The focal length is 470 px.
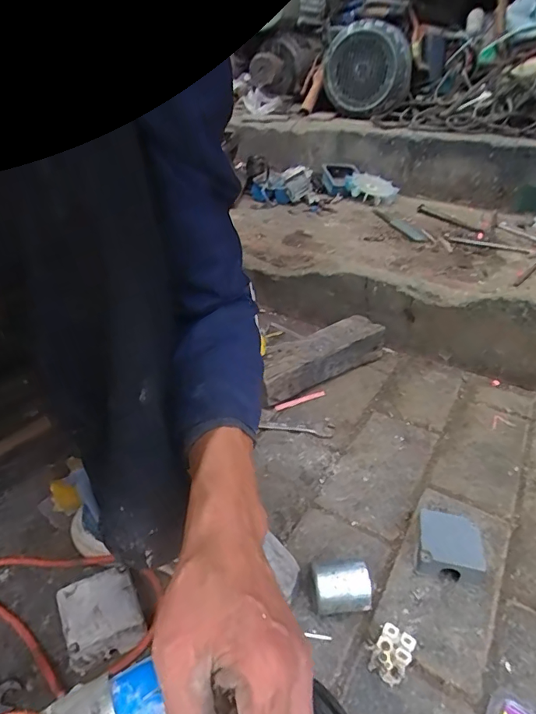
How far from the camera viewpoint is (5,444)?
0.626m

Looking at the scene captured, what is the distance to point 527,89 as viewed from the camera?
1.449 m

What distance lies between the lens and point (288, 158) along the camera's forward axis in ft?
5.015

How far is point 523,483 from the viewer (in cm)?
69.7

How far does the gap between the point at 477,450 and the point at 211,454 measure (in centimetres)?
57.7

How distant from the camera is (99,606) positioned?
47.4 cm

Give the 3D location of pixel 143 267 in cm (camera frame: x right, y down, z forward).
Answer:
(-7.9, -5.7, 29.9)

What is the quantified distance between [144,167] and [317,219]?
41.10 inches

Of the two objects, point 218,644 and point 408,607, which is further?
point 408,607

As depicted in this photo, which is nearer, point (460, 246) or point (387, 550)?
point (387, 550)

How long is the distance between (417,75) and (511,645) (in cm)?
172.0

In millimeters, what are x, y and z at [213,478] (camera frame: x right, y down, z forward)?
(-36, 80, 308)

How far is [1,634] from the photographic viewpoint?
48.2 centimetres

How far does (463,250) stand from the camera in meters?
1.066

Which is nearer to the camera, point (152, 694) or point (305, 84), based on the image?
point (152, 694)

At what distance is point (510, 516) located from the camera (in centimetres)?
64.0

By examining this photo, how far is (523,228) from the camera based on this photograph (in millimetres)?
1230

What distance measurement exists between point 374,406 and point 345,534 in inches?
11.36

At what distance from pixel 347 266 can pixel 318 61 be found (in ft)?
3.708

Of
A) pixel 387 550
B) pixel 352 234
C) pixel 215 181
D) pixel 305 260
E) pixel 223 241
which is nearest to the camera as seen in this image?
pixel 215 181

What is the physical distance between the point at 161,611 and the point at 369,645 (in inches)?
13.04

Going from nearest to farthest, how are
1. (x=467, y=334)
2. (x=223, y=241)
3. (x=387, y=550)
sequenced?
(x=223, y=241), (x=387, y=550), (x=467, y=334)

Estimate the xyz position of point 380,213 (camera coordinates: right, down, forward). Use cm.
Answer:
(31.1, -39.6, 129.8)
